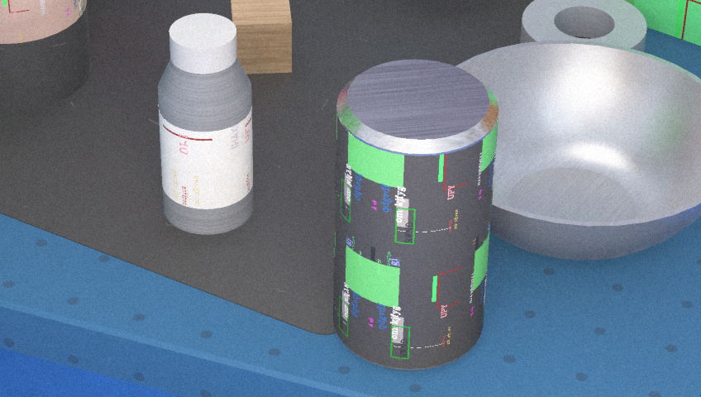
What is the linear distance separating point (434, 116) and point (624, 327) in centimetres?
15.3

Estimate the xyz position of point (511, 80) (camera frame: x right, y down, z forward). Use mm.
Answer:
(79, -58, 988)

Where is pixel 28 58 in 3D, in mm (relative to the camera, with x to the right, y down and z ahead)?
(-160, -70, 1004)

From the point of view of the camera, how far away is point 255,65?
1.05 metres

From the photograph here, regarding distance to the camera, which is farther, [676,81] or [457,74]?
[676,81]

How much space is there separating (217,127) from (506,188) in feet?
0.49

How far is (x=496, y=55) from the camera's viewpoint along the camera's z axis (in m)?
0.98

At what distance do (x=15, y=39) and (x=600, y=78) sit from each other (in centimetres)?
28.9

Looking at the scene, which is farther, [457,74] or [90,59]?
[90,59]

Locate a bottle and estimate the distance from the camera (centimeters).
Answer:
(206, 127), 90.6 centimeters

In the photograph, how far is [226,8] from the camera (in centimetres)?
110.2

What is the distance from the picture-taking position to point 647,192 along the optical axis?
966 millimetres

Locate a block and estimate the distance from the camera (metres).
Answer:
(263, 35), 1.037 metres

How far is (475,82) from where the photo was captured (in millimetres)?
828

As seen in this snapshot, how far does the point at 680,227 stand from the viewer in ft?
2.95

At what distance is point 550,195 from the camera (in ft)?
3.16

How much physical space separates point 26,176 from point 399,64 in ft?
0.75

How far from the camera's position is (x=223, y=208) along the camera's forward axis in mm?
935

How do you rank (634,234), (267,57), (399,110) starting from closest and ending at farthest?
(399,110) < (634,234) < (267,57)
